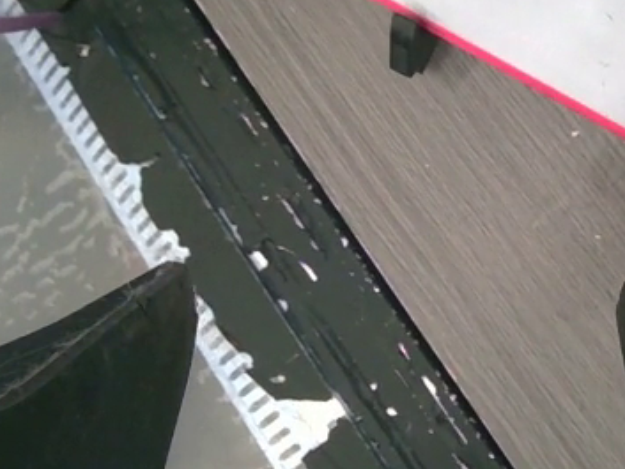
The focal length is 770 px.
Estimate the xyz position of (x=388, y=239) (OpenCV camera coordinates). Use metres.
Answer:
(0.042, 0.003, 0.406)

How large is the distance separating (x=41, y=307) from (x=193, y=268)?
140mm

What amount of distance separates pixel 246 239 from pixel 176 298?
0.31 m

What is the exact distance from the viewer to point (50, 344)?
108mm

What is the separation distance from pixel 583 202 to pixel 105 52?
1.012 ft

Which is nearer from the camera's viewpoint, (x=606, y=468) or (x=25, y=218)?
(x=606, y=468)

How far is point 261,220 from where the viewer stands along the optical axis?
449mm

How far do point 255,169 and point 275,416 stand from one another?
145mm

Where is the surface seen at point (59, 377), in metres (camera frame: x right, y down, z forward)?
(-0.030, 0.017, 0.099)

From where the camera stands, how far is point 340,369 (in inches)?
17.10

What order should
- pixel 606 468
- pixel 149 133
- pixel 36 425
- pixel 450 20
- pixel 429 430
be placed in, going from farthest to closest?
pixel 149 133 > pixel 429 430 > pixel 606 468 > pixel 450 20 > pixel 36 425

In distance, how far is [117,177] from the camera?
1.645ft

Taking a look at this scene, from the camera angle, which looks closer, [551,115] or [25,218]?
[551,115]

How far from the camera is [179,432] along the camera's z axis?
50.4 centimetres

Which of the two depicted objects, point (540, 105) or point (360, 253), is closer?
point (540, 105)

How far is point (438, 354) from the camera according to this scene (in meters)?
0.40

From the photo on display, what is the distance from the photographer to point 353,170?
1.349 ft

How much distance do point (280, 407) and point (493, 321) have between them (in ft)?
0.48

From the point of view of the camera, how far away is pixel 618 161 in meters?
0.33

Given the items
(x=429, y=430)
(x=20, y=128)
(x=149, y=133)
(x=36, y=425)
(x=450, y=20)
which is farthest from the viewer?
(x=20, y=128)

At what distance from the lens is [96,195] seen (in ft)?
1.68

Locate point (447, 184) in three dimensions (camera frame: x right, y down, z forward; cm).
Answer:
(6.9, -2.5, 38.3)

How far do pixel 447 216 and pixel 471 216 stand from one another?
0.01 m
